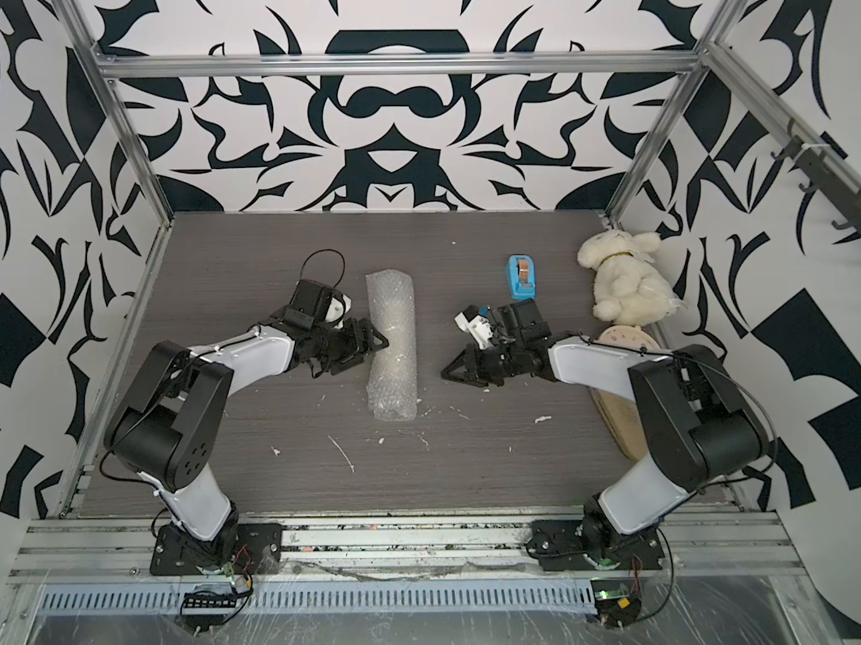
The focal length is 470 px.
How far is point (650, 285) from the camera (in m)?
0.955
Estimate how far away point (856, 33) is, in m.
0.707
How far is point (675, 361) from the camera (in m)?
0.531
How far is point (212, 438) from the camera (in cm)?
50.1
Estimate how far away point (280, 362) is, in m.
0.658
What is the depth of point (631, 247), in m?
1.060
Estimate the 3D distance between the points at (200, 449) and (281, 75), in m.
0.767
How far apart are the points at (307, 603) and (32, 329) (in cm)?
63.2
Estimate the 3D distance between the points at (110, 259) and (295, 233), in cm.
42.8
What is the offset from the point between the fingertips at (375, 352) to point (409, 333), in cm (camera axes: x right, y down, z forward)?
6.7, -3.3, 2.4
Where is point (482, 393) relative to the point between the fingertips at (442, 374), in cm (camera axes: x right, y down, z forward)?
8.3, 4.2, 2.1
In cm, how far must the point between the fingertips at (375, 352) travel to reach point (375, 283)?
15.9
